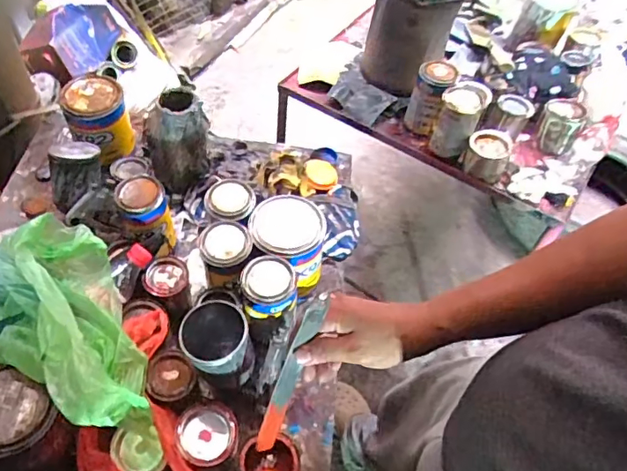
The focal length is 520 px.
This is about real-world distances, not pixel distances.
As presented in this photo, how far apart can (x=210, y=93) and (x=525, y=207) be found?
1511 mm

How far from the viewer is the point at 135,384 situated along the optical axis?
58.9cm

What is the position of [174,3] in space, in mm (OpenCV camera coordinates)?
(-644, -1074, 2325)

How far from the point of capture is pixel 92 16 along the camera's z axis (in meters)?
1.388

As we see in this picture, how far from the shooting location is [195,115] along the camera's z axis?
2.580 ft

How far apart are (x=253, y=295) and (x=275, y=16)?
2.231 metres

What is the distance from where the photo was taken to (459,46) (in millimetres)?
1184

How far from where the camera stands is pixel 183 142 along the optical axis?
0.803m

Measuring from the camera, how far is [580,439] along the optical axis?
332mm

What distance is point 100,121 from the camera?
32.99 inches

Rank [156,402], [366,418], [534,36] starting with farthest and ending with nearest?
1. [366,418]
2. [534,36]
3. [156,402]

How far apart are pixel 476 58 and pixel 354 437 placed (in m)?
0.916

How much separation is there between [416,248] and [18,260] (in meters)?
1.417

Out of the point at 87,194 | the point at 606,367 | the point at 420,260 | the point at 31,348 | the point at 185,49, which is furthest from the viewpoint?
the point at 185,49

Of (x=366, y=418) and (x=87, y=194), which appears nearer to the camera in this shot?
(x=87, y=194)

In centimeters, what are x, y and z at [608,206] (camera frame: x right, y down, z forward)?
(99.2, -10.0, 192.4)

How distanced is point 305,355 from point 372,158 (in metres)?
1.478

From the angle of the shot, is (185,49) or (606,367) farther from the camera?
(185,49)

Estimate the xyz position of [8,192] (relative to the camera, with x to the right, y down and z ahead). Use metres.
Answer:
(-0.539, -0.075, 0.860)

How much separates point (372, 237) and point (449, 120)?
86.4 centimetres

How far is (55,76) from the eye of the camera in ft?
4.205

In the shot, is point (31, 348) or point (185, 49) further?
point (185, 49)

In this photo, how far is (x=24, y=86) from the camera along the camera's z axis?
3.250 feet
